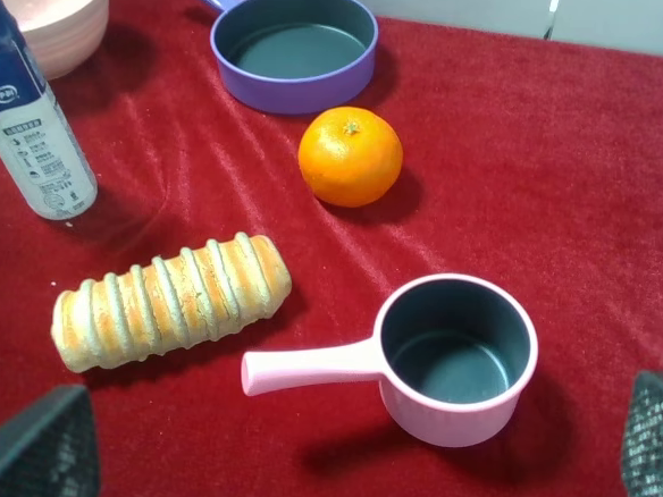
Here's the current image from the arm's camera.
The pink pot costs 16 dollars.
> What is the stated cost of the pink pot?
16 dollars
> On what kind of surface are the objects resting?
A red cloth
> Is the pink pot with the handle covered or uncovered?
Uncovered
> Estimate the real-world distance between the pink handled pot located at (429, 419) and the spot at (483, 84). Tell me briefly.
I get 34.6 centimetres.
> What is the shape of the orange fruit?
Round, slightly flattened
